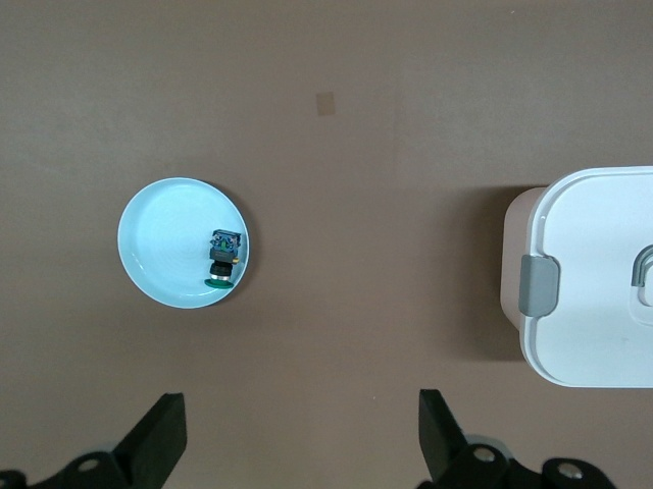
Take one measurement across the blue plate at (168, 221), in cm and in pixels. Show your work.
Actual size ≈ 18.3 cm
Edges: (139, 287), (227, 198)
Size in pixels = sqrt((227 - 139)^2 + (287 - 198)^2) = 125 px
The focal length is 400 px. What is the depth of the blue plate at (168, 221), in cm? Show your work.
Distance from the camera = focal length * actual size / size in pixels = 400 * 18.3 / 125 = 58.6 cm
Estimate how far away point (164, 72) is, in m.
0.528
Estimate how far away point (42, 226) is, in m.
0.571
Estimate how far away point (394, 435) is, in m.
0.610
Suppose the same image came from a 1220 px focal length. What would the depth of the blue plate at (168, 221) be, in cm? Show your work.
Distance from the camera = focal length * actual size / size in pixels = 1220 * 18.3 / 125 = 178.6 cm
